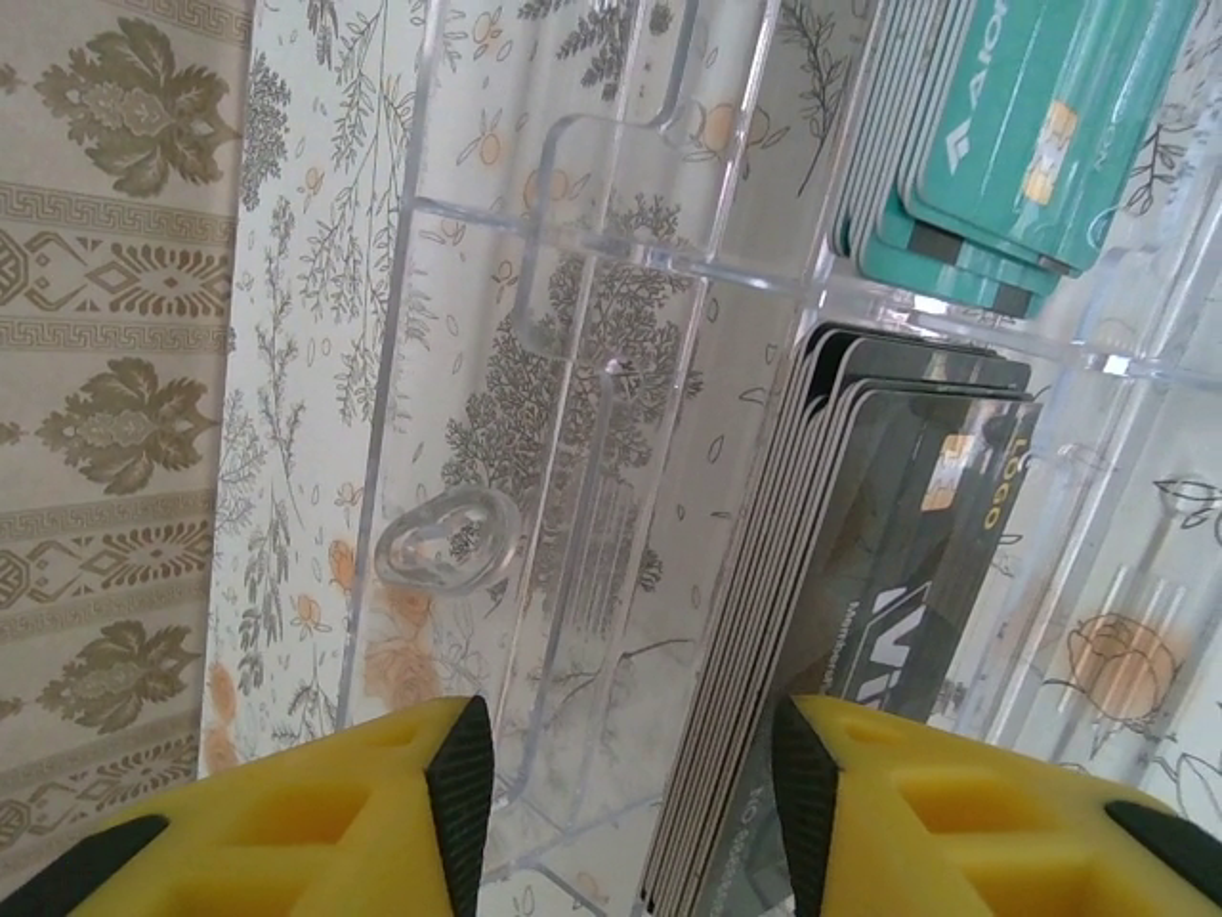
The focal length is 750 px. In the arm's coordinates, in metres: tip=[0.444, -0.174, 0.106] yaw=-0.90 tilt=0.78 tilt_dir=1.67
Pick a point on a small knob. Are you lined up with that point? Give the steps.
Small knob: at (445, 541)
Where the gripper would land if lowered straight down: (674, 709)
Offset right in the image ≈ -0.145 m
Offset up in the image ≈ -0.001 m
Image right, in the arm's axes = (cos(yaw), sin(yaw)) = (cos(-0.90), sin(-0.90)) = (0.622, -0.783)
Image up, in the arm's axes = (-sin(yaw), cos(yaw)) = (0.783, 0.622)
Move = offset right × image right + offset up × image up = -0.145 × (0.622, -0.783) + (-0.001) × (0.783, 0.622) = (-0.091, 0.113) m
New position = tip + move = (0.444, -0.174) + (-0.091, 0.113) = (0.353, -0.061) m
Distance to move = √((-0.091)² + 0.113²) = 0.145 m
Lined up (within 0.02 m)? 0.145 ≥ 0.02, so no
